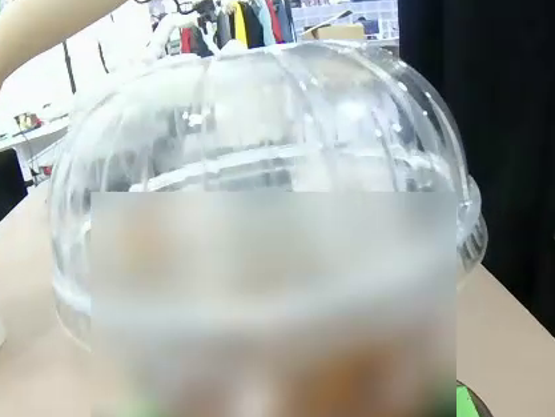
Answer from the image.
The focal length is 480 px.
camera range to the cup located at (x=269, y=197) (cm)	8.4
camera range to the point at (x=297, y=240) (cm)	8.2
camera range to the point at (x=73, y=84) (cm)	254.8
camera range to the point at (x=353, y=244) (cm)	8.2
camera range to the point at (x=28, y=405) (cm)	27.8
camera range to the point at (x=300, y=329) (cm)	8.2
